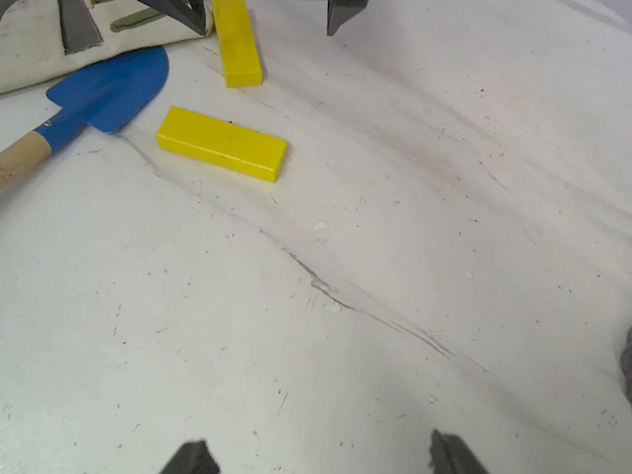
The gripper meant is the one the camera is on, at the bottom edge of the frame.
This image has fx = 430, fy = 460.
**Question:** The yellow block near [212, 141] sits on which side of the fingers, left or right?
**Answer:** left

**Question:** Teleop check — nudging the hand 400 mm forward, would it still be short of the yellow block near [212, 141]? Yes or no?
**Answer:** No.

